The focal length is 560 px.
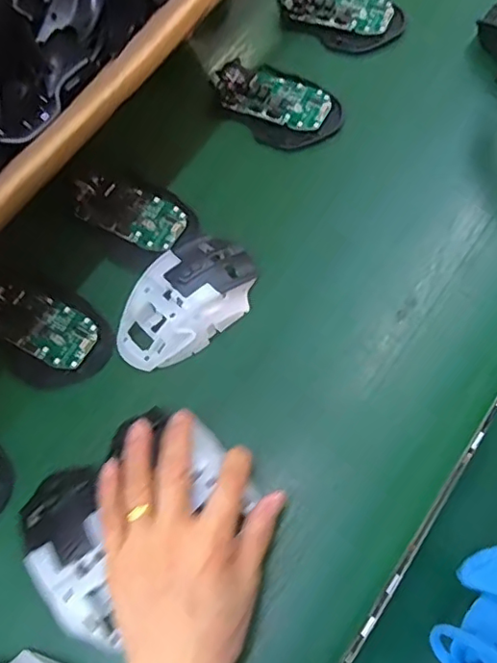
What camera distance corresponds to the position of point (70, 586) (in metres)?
0.322

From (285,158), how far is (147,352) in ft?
0.671

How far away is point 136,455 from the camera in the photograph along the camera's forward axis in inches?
13.48

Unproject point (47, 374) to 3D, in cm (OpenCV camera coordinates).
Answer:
(-14.8, 3.2, 41.1)

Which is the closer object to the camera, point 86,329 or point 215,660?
point 215,660

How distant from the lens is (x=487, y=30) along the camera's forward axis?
49.2 cm

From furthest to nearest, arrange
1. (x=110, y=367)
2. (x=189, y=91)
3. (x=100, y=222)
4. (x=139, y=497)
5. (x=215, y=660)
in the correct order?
(x=189, y=91), (x=100, y=222), (x=110, y=367), (x=139, y=497), (x=215, y=660)

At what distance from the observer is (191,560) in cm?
29.5

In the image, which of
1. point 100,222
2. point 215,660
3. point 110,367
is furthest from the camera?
point 100,222

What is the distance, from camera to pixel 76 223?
0.460m

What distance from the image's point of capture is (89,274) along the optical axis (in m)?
0.442

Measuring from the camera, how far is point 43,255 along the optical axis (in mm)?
448

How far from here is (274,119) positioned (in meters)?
0.484

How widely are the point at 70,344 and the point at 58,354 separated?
1.2cm

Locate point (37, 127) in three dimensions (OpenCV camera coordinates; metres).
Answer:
(-0.148, -0.142, 0.402)

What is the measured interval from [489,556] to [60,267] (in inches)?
14.15

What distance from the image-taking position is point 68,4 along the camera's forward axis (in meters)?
0.441

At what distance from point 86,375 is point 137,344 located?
44 millimetres

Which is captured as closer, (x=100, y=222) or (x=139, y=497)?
(x=139, y=497)

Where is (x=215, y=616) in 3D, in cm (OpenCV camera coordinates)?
(-1.7, 15.0, 28.7)

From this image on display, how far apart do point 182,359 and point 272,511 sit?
0.432 feet

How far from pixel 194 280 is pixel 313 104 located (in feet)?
0.668

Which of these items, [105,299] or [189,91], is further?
[189,91]
